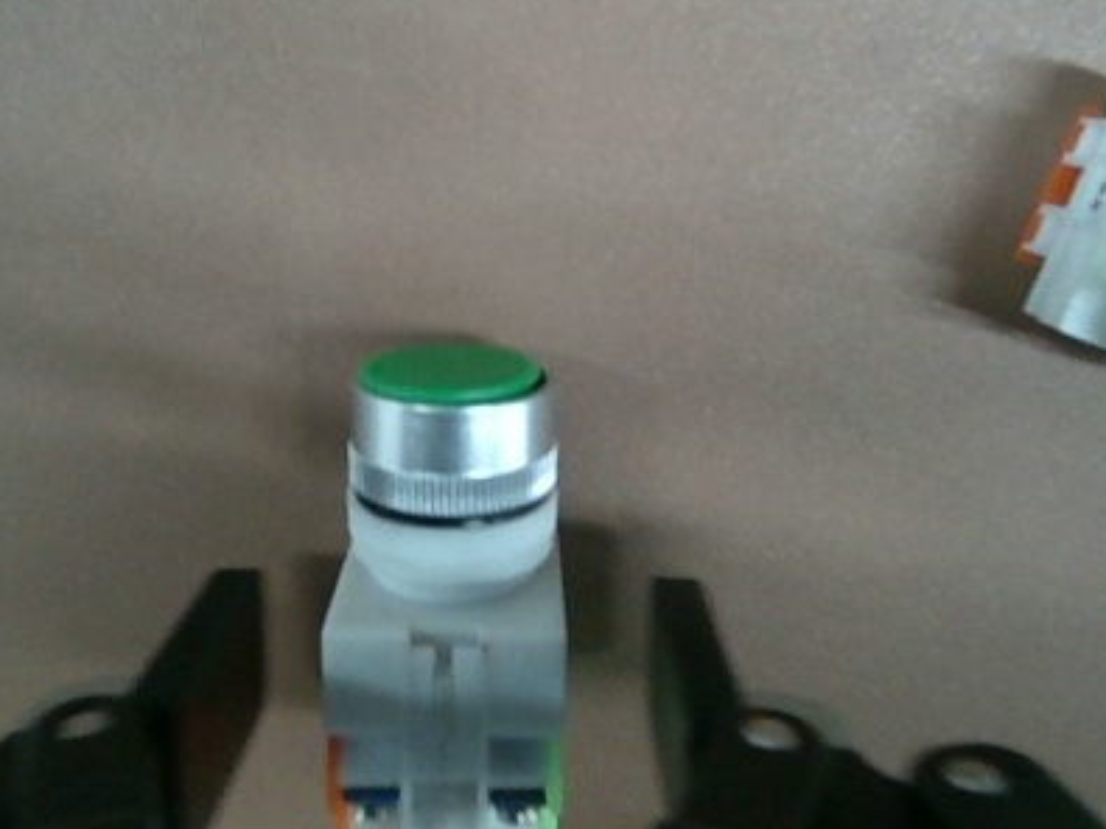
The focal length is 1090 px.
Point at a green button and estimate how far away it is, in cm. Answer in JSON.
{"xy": [438, 373], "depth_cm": 14.2}
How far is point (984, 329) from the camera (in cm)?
15.8
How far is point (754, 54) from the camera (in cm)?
15.1
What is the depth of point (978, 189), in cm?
15.4
